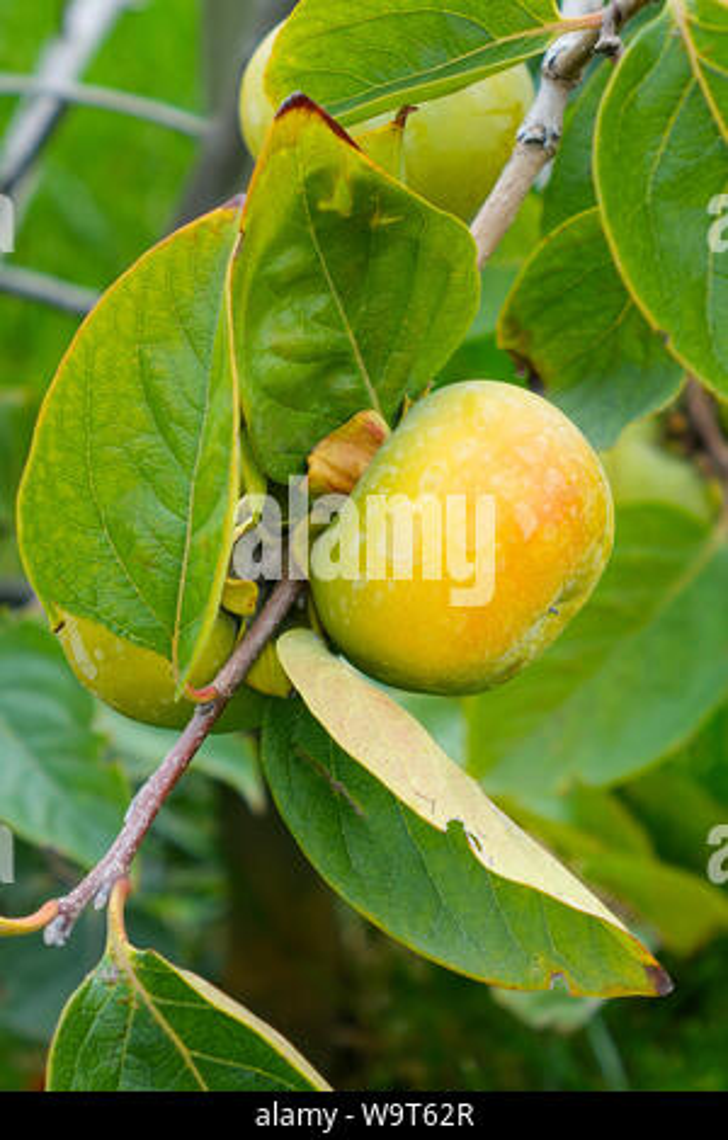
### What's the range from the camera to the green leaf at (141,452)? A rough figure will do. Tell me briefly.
The green leaf at (141,452) has a depth from the camera of 44 cm.

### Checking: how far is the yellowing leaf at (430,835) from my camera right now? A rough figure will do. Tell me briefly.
From the lens, the yellowing leaf at (430,835) is about 46 cm away.

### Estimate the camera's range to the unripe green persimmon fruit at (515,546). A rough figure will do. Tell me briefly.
Along the camera's viewing axis, the unripe green persimmon fruit at (515,546) is 44 cm out.

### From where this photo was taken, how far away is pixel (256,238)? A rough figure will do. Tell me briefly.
The estimated depth of pixel (256,238) from the camera is 45 cm.

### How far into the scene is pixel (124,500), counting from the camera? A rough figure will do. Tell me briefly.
The camera is separated from pixel (124,500) by 45 cm.

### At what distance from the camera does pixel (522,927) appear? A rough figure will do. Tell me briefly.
Along the camera's viewing axis, pixel (522,927) is 44 cm out.

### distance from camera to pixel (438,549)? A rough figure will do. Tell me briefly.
Looking through the camera, pixel (438,549) is about 43 cm away.

